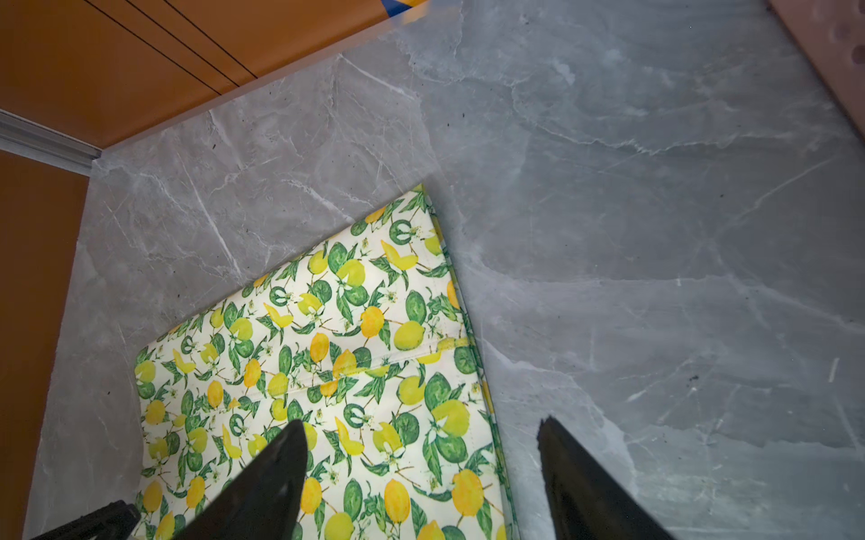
| L/R of the cloth at pixel column 340, row 344 w.r.t. gripper | Left |
| the cloth at pixel column 340, row 344 camera range | 10.1 inches |
